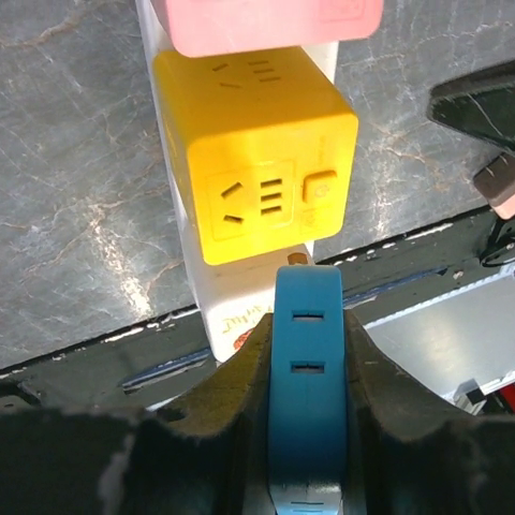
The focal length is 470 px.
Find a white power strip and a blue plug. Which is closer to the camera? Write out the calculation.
White power strip: pixel (223, 311), depth ≈ 20.8 cm
Blue plug: pixel (307, 311), depth ≈ 10.8 cm
Comparison: 10.8 < 20.8
Closer: blue plug
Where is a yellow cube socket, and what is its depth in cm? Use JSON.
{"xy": [255, 161], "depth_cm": 15.1}
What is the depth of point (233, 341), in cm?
22.6
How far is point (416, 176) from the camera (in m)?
0.332
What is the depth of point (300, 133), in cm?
15.0
